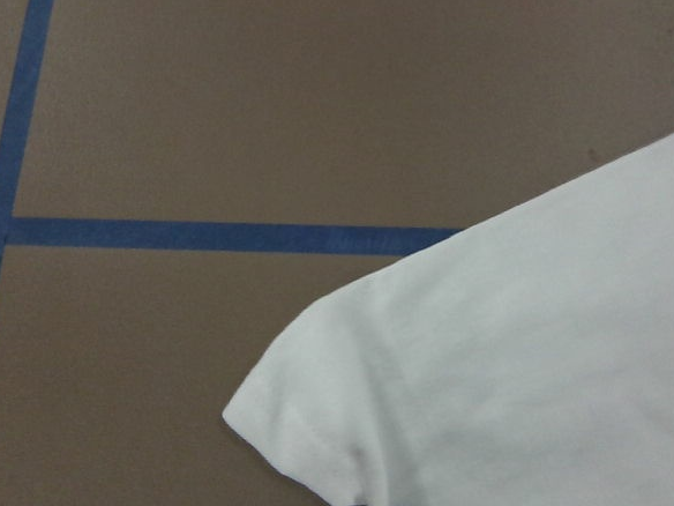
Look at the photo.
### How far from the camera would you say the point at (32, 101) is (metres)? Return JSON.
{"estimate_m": 0.197}

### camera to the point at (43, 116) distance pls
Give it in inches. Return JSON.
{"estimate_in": 7.7}

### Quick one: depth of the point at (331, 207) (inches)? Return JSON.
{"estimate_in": 7.2}

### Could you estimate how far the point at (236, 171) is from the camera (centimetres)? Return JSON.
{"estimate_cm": 18.8}

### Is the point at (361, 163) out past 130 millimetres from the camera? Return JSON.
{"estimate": true}

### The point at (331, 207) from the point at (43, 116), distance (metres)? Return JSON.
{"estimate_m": 0.112}

